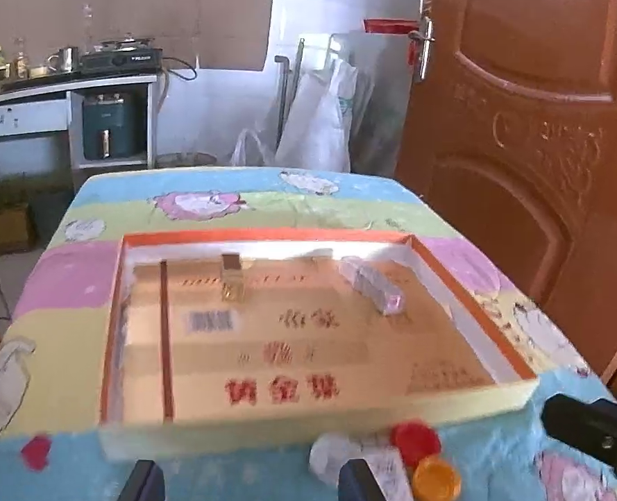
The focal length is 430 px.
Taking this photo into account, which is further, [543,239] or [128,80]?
[128,80]

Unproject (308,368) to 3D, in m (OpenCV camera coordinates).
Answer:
(0.001, 0.081, 0.286)

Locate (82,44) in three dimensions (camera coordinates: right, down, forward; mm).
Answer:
(-1019, -1084, 1709)

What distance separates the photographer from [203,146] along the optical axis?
81.94 inches

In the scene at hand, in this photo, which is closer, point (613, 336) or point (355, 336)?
point (355, 336)

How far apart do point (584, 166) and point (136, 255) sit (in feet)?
2.307

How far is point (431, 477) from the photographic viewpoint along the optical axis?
0.212m

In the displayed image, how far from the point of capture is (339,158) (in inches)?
61.92

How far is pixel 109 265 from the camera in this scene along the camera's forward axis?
37.7cm

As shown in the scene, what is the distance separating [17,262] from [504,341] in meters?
1.841

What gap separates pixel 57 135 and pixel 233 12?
1017 mm

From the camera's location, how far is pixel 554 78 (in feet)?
2.169

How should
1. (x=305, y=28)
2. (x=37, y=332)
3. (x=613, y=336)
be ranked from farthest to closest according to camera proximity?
(x=305, y=28), (x=613, y=336), (x=37, y=332)

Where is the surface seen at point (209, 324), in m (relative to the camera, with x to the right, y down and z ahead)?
(-0.072, 0.054, 0.305)

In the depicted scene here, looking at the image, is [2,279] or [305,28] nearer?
[2,279]

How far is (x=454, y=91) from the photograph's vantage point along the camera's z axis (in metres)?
0.958

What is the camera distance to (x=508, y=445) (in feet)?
0.824

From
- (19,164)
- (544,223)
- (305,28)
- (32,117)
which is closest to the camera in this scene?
(544,223)

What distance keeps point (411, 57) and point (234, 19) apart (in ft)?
3.847

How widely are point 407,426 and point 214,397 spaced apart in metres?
0.123

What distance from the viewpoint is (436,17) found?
3.235 ft

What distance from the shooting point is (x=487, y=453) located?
242 millimetres

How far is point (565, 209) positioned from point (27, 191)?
1.952 meters
